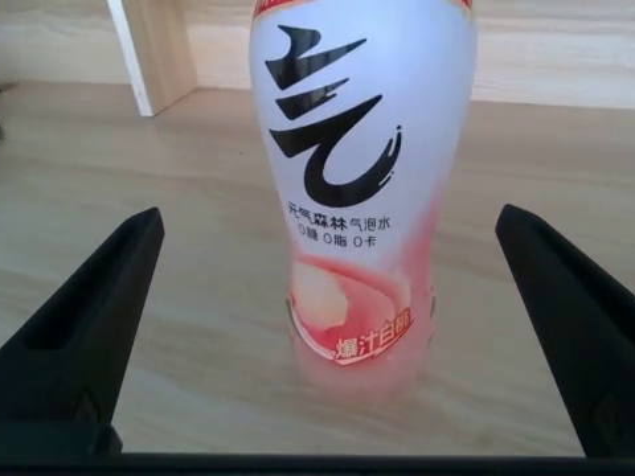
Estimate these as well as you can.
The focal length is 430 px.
**Question:** Please tell me the depth of the spot at (60, 205) as seen from the camera. Measure in meters. Digits only.
**Answer:** 0.361

**Question:** Next, the distance between the spot at (80, 319) and the spot at (69, 58). Measure in meters. Digits only.
**Answer:** 0.698

**Question:** Estimate the camera's range to the spot at (69, 58). Measure in meters. Digits only.
**Answer:** 0.631

